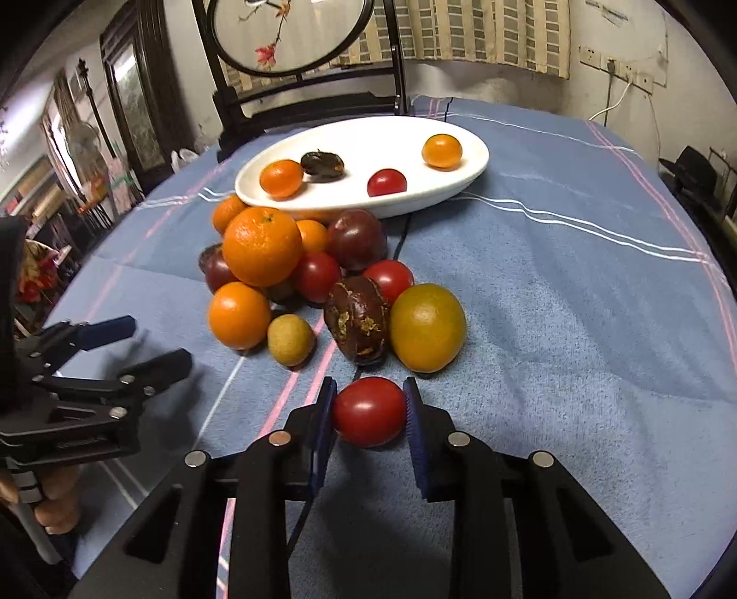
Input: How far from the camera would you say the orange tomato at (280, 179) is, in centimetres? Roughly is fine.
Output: ~23 cm.
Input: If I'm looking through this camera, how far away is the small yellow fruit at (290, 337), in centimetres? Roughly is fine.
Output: ~14 cm.
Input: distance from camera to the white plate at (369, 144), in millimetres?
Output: ~319 mm.
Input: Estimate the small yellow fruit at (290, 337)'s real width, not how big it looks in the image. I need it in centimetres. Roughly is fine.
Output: ~3 cm.
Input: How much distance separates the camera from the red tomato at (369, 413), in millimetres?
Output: ~101 mm.
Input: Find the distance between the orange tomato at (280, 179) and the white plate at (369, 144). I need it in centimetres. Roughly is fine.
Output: ~15 cm.
